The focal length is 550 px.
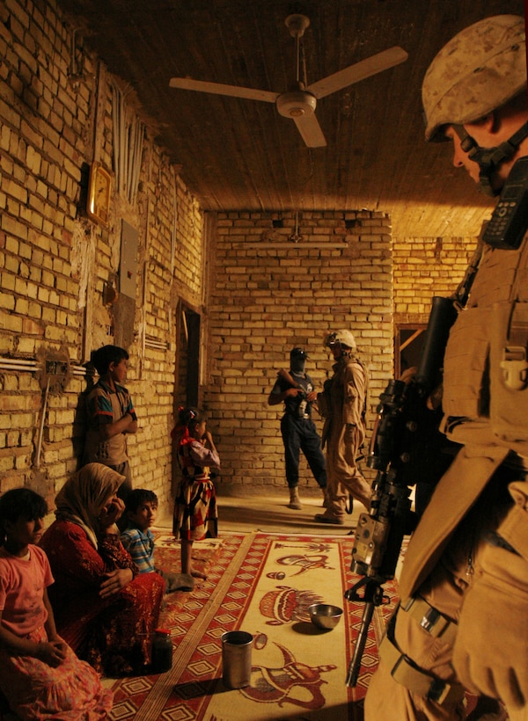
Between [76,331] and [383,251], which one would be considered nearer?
[76,331]

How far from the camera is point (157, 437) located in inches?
232

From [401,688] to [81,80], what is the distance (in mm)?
4077

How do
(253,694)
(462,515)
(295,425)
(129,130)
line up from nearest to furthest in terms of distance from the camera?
(462,515) < (253,694) < (129,130) < (295,425)

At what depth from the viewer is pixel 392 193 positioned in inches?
276

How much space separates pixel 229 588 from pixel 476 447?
9.37ft

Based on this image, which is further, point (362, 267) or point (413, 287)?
point (413, 287)

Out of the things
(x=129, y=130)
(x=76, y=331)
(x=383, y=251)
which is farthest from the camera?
(x=383, y=251)

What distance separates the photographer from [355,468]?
5559 mm

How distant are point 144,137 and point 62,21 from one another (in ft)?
5.40

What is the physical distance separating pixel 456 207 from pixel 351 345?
305 centimetres

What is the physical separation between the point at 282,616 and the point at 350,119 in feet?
13.9

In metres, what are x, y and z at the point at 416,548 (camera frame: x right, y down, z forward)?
(0.37, 0.45, 1.32)

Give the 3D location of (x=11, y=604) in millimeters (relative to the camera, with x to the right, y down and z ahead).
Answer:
(-949, 916, 2068)

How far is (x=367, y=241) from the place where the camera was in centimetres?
765

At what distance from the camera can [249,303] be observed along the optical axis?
7.71 meters

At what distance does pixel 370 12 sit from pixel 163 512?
16.0ft

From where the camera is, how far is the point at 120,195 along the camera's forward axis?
15.5ft

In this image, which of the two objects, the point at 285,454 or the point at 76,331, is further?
the point at 285,454

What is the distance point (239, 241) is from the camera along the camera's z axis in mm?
7789

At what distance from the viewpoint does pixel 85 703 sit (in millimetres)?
2146

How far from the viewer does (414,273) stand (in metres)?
9.45

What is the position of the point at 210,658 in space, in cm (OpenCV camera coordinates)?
(-26, 147, 273)
